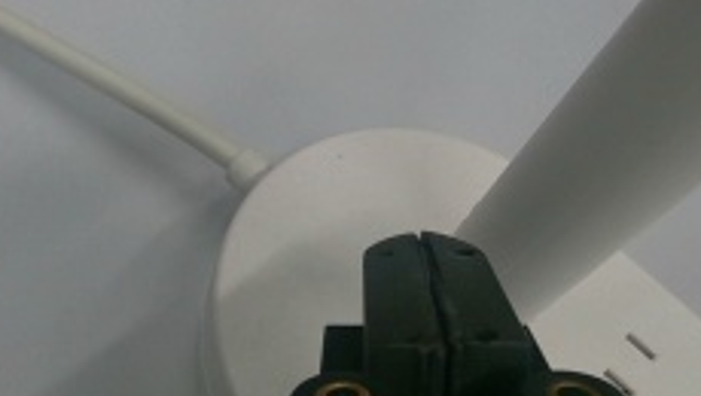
Check the photo: how much farther is the spot at (312,226) than the stem @ (687,77)? 65 mm
How far away from the viewer does the spot at (574,135) sit? 90 mm
Is the spot at (617,324) out past 370 mm from the camera? no
Along the viewing direction, how far away is the spot at (412,1)? 244 mm
Along the viewing direction, how far away is the spot at (470,99)? 225 mm
